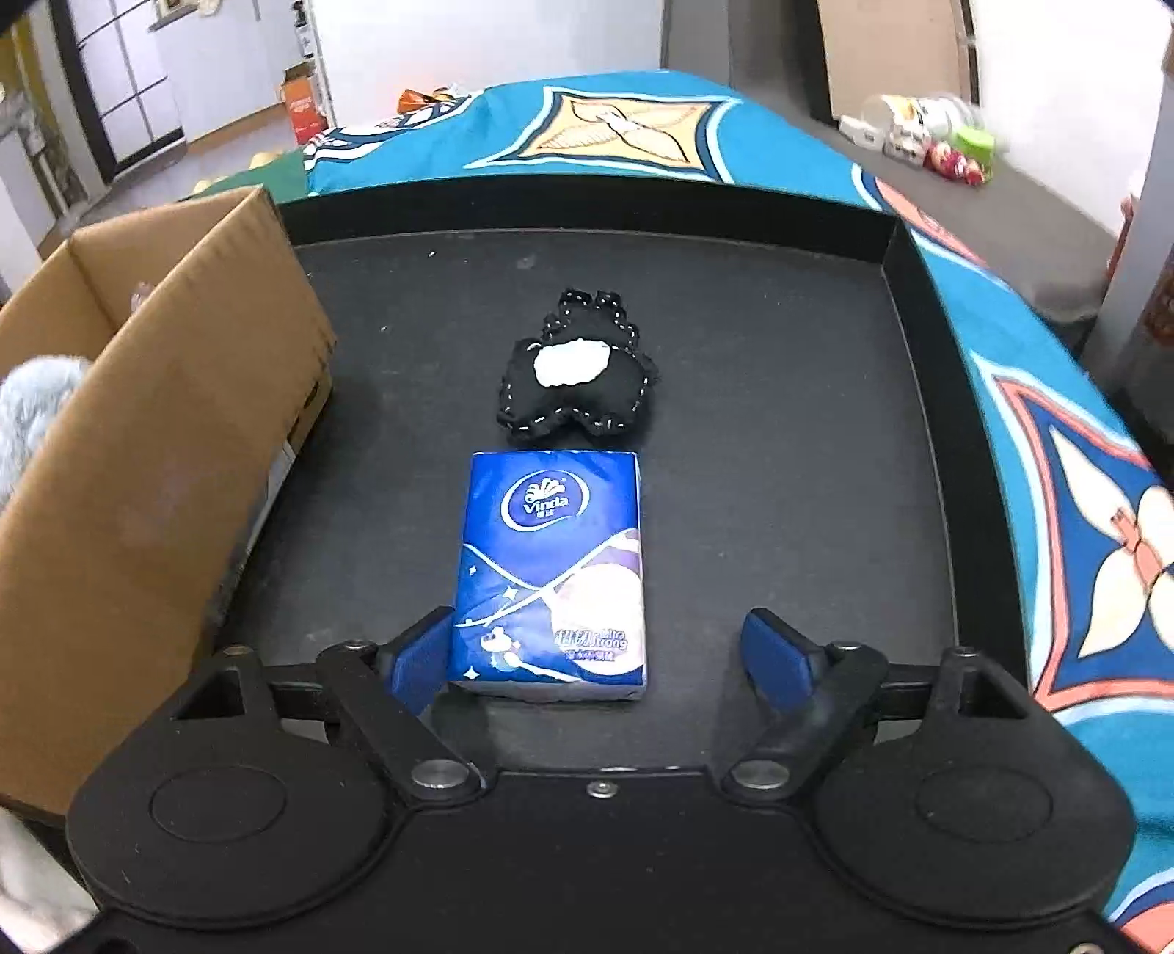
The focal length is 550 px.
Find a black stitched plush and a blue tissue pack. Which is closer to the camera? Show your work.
Black stitched plush: at (576, 382), depth: about 17.9 cm
Blue tissue pack: at (553, 563), depth: about 12.9 cm
Compare the depths: 12.9 < 17.9
Closer to the camera: blue tissue pack
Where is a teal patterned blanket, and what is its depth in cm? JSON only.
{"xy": [734, 139], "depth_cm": 33.6}
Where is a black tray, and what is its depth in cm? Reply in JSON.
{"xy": [918, 455], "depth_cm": 18.2}
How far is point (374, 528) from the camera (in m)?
0.171
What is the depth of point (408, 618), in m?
0.154
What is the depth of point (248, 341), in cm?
13.8
